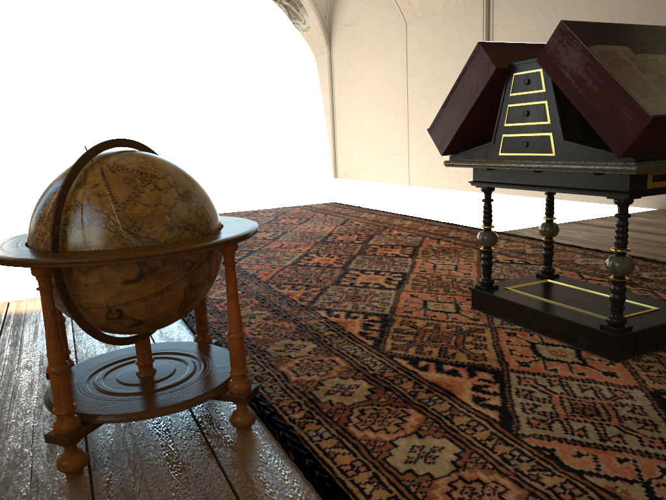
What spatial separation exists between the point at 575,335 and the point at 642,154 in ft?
3.97

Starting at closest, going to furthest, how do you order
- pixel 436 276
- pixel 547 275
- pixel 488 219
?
pixel 488 219 < pixel 547 275 < pixel 436 276

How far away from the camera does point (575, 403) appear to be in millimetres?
2922

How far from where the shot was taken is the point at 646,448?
2491 mm

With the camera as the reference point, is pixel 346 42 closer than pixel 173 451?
No

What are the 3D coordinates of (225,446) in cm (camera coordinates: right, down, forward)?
(-51, 87, 271)

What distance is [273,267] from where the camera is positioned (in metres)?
6.36

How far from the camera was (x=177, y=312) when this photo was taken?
2.74 meters

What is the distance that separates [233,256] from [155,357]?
947 mm

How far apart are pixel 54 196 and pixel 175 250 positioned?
0.64 metres

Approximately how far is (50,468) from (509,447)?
207 cm

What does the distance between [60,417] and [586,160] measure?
299cm

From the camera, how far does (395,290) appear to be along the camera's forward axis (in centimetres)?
519

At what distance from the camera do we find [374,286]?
5364mm

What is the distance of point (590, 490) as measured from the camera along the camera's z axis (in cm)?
222

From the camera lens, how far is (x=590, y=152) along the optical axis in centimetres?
323

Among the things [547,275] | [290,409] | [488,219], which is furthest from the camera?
[547,275]

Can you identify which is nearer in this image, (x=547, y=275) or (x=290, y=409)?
(x=290, y=409)

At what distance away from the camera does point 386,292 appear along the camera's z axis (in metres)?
5.15

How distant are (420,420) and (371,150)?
1547cm

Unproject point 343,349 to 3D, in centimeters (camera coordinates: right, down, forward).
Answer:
(7, 58, 382)

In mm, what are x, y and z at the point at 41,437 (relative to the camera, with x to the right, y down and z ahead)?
(-1461, 884, 2895)

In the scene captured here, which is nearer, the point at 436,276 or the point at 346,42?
the point at 436,276
